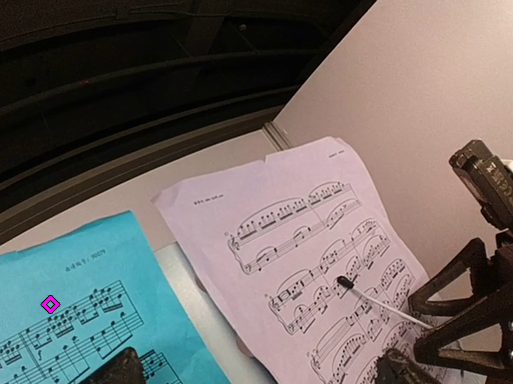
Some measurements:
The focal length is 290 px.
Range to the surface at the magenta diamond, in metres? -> 0.101
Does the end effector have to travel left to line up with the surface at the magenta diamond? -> Yes
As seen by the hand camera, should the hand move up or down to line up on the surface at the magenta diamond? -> up
